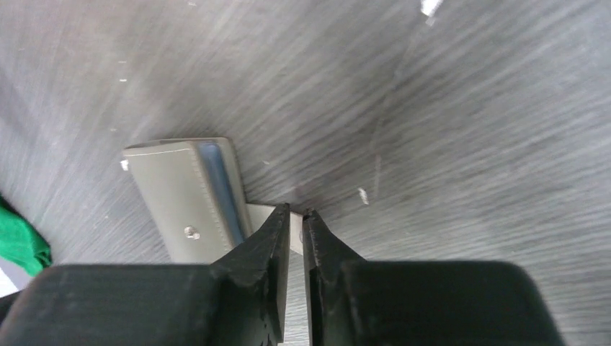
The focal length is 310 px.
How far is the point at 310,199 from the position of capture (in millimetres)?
162

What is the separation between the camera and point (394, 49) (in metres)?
0.11

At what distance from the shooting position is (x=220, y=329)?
3.6 centimetres

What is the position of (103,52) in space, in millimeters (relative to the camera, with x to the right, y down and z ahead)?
(-124, -77, 193)

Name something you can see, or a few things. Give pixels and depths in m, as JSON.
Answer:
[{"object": "card holder", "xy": [180, 198], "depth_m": 0.171}]

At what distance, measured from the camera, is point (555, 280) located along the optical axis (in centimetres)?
12.0

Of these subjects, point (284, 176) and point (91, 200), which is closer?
point (284, 176)

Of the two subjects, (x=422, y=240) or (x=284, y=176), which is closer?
(x=422, y=240)

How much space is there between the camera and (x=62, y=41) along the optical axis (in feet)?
0.68

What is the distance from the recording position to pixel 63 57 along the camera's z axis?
21.4 centimetres

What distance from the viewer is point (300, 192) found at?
16.3cm

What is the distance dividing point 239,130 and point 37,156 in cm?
26.3

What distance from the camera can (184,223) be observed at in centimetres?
17.8

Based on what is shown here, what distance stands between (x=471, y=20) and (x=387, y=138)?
49mm

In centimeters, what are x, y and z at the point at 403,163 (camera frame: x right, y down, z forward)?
(4.3, -0.6, 13.0)

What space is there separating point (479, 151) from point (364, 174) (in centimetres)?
4.6

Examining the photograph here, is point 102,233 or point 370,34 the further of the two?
point 102,233

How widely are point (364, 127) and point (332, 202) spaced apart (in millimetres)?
43
